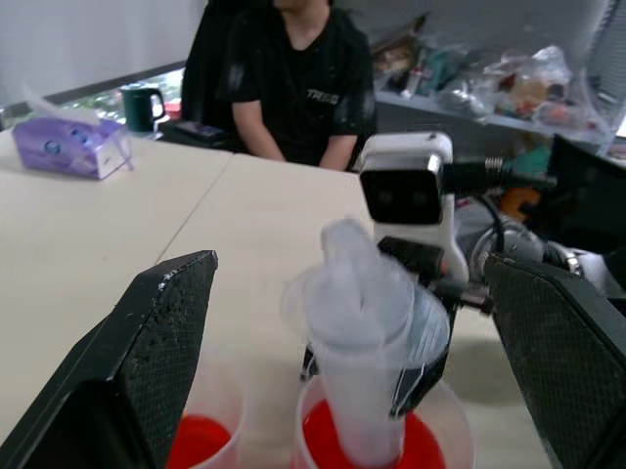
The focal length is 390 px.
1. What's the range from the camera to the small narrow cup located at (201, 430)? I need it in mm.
252 millimeters from the camera.
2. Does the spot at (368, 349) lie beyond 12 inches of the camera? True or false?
false
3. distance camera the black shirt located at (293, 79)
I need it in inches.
Its depth is about 41.1 inches.
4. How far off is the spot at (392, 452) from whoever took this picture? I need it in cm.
Close to 22.0 centimeters.
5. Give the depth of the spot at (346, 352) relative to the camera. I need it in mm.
It's about 156 millimeters away.
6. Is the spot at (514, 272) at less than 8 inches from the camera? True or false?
true
